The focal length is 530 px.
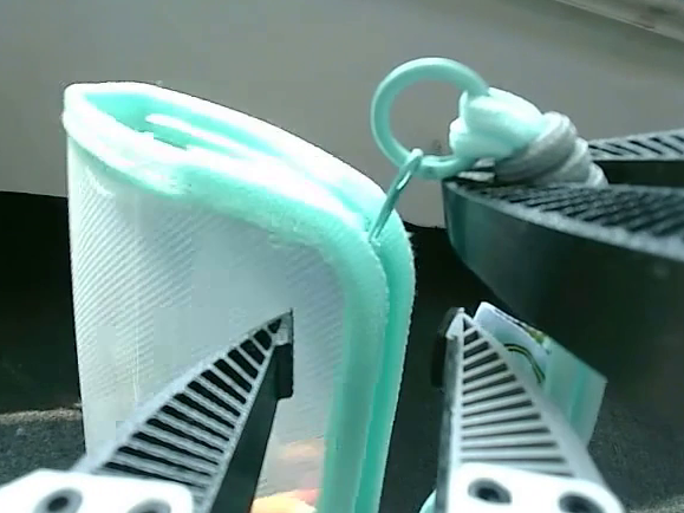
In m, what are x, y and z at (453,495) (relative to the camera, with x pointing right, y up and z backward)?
(0.016, -0.034, -0.075)

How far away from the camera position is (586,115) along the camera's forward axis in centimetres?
50.3

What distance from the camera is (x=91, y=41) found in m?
0.319

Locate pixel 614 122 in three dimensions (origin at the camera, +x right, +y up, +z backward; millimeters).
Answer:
(266, 131, -521)

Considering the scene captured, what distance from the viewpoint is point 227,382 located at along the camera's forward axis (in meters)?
0.104

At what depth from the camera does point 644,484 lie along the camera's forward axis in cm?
39.9

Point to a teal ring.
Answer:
(429, 102)

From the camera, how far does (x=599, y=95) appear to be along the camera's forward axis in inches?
19.38

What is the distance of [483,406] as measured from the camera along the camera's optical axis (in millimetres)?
99

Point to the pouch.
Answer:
[201,287]

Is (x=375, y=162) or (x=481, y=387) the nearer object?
(x=481, y=387)

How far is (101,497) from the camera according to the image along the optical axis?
0.068m

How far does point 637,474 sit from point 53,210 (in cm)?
48.3

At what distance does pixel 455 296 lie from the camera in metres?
0.486

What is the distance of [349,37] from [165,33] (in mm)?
122

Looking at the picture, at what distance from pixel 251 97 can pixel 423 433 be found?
26.5 centimetres

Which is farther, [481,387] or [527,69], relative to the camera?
[527,69]

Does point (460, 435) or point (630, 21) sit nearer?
point (460, 435)

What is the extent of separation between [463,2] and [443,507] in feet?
1.253
